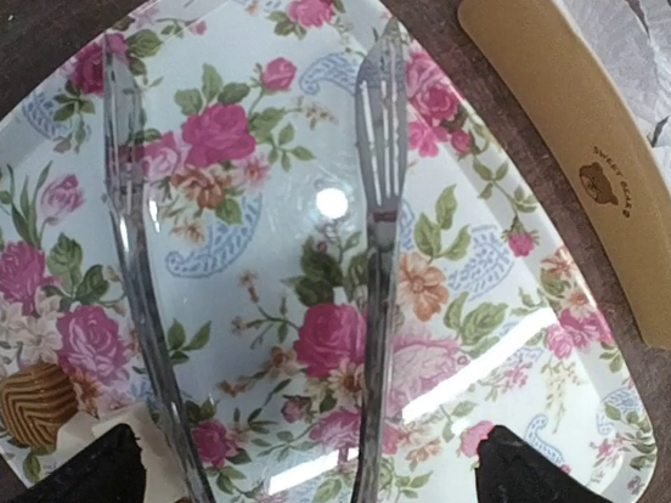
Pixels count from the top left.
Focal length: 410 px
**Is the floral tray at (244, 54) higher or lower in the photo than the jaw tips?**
In the photo, the floral tray at (244, 54) appears higher than the jaw tips.

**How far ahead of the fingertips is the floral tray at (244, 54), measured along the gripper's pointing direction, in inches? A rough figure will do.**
Looking down the gripper's axis, the fingertips are behind the floral tray at (244, 54) by 4 inches.

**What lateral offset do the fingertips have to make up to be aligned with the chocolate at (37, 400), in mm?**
I need to move sideways to line up with the chocolate at (37, 400), and the move is 93 millimeters to the left.

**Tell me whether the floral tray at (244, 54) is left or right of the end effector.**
Relative to the end effector, the floral tray at (244, 54) falls on the left.

